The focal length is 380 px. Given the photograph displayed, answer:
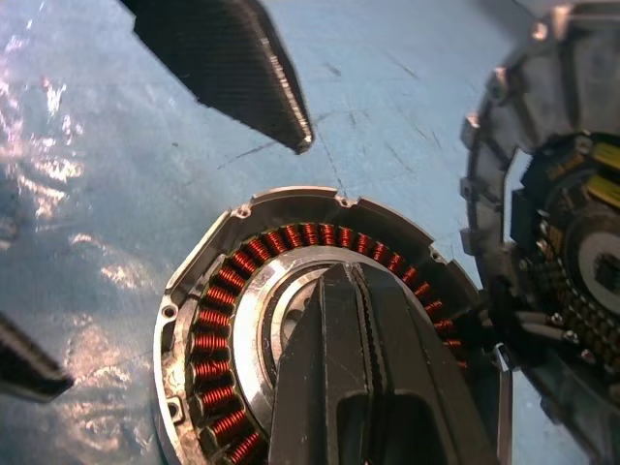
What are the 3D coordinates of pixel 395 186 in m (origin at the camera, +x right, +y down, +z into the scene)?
(0.043, -0.022, 0.181)

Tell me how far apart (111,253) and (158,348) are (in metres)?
0.043

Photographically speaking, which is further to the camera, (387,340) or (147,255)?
(147,255)

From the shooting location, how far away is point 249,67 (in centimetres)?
8.5

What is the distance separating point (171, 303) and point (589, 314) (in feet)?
0.297

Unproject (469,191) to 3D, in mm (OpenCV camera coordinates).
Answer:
(45, -11, 104)

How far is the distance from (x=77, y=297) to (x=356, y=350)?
8.2 centimetres

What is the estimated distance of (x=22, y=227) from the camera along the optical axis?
0.361 ft

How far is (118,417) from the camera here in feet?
0.307

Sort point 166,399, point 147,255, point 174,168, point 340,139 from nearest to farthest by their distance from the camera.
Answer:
point 166,399 → point 147,255 → point 174,168 → point 340,139

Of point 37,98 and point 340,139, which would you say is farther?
point 340,139

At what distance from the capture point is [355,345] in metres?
0.065

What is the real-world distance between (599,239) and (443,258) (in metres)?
0.049

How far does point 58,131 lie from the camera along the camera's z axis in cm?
13.2

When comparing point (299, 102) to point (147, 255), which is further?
point (147, 255)

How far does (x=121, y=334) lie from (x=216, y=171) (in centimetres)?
6.9

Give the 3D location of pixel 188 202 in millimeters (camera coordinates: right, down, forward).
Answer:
(-41, -10, 135)

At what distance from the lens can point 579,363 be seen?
3.19 inches

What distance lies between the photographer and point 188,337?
0.093 meters

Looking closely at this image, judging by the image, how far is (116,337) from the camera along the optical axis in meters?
0.103

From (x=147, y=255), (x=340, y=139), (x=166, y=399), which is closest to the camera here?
(x=166, y=399)

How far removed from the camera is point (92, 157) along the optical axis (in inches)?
5.15
